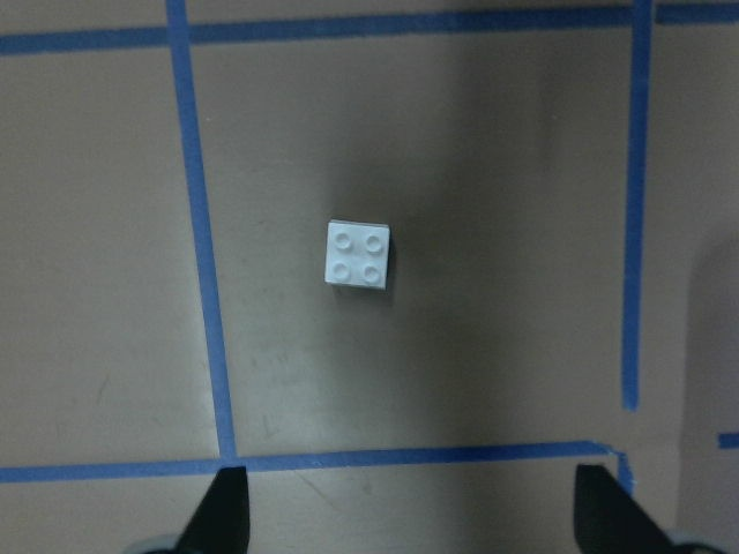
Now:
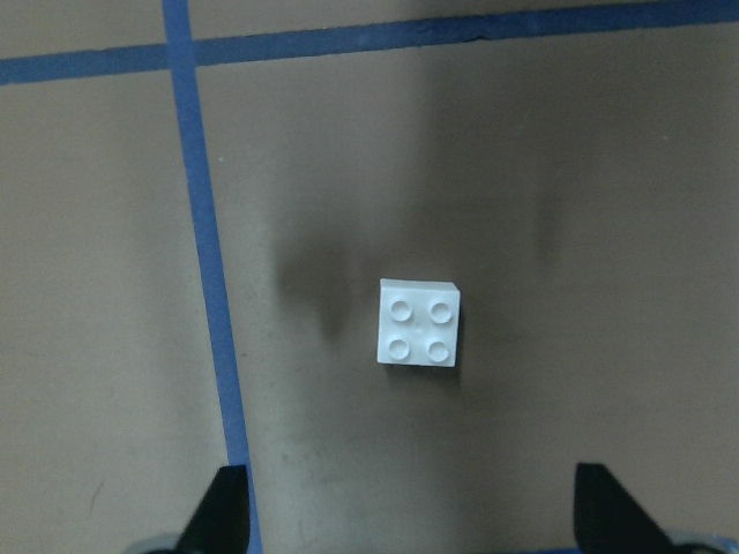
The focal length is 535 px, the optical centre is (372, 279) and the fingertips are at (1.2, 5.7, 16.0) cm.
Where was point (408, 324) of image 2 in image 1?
[348, 252]
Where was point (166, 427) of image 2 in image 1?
[161, 333]
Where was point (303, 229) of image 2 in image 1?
[271, 177]
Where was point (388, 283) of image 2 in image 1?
[336, 221]
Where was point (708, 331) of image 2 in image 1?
[588, 274]
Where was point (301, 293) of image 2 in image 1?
[269, 228]
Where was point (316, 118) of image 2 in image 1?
[284, 90]
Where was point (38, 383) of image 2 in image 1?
[60, 294]
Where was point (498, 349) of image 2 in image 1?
[422, 278]
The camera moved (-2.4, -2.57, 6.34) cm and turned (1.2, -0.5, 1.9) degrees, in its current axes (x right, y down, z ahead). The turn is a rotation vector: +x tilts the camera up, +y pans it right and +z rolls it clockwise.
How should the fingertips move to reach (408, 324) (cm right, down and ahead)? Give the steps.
Same point in image 1: (348, 252)
Lens distortion: small
With the camera's turn undone = (348, 252) rotated by (-1.2, 0.5, -1.9) degrees = (352, 264)
Disparity in y = 264 - 324 = -60 px
Pixels from centre = 264 - 279 = -15 px
Depth = (focal length * move down - pixels from centre * move ahead) / disparity = (535 * (-2.57) - (-15) * 6.34) / (-60) = (-1374.95 - (-95.1)) / (-60) = -1279.85 / (-60) = 21.3 cm
Right of the camera = (x - centre x) * depth / focal length = (408 - 372) * 21.3 / 535 = 1.4 cm
Down from the camera = (y - centre y) * depth / focal length = (324 - 279) * 21.3 / 535 = 1.8 cm
From the fingertips = (right, down, depth) - fingertips = (1.4, 1.8, 21.3) - (1.2, 5.7, 16.0) = (0.2, -3.9, 5.3) cm
Between the fingers? no
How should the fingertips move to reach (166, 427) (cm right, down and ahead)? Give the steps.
Same point in image 1: (161, 333)
Lens distortion: small
With the camera's turn undone = (161, 333) rotated by (-1.2, 0.5, -1.9) degrees = (168, 351)
Disparity in y = 351 - 427 = -76 px
Pixels from centre = 351 - 279 = 72 px
Depth = (focal length * move down - pixels from centre * move ahead) / disparity = (535 * (-2.57) - 72 * 6.34) / (-76) = (-1374.95 - 456.48) / (-76) = -1831.43 / (-76) = 24.1 cm
Right of the camera = (x - centre x) * depth / focal length = (166 - 372) * 24.1 / 535 = -9.3 cm
Down from the camera = (y - centre y) * depth / focal length = (427 - 279) * 24.1 / 535 = 6.7 cm
From the fingertips = (right, down, depth) - fingertips = (-9.3, 6.7, 24.1) - (1.2, 5.7, 16.0) = (-10.5, 1.0, 8.1) cm
Between the fingers? no
